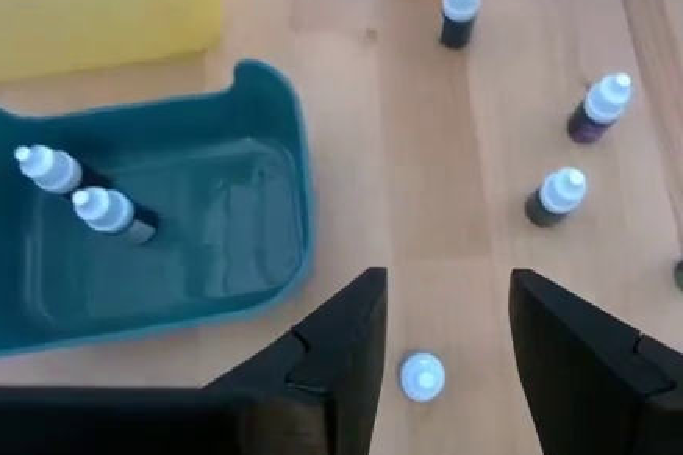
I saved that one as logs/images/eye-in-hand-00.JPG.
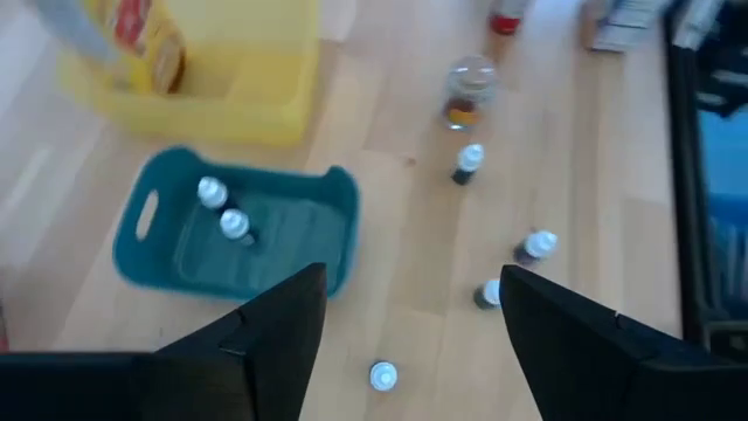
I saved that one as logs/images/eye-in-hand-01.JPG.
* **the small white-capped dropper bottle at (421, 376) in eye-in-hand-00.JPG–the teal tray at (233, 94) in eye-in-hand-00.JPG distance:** 144 millimetres
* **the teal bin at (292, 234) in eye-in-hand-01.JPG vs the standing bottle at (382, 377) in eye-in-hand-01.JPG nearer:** The standing bottle
